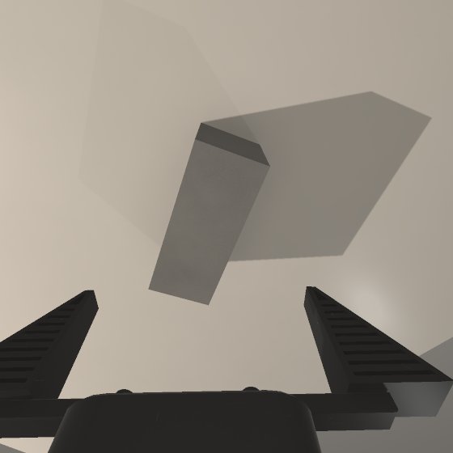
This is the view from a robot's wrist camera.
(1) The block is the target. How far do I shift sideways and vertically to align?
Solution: 0.2 cm right; 1.5 cm up.
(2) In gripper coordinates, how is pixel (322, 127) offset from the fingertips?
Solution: 7.8 cm right; 5.6 cm up; 10.6 cm forward.
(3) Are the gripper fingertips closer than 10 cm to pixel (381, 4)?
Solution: No.
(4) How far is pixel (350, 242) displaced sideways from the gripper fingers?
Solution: 11.5 cm right.
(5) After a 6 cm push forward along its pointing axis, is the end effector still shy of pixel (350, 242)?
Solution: Yes.
